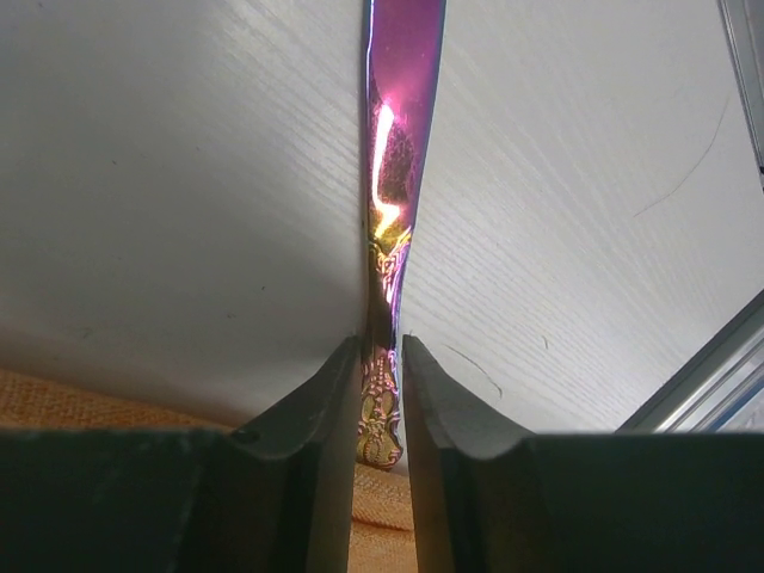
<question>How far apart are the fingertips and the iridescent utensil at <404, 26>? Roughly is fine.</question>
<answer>9 centimeters</answer>
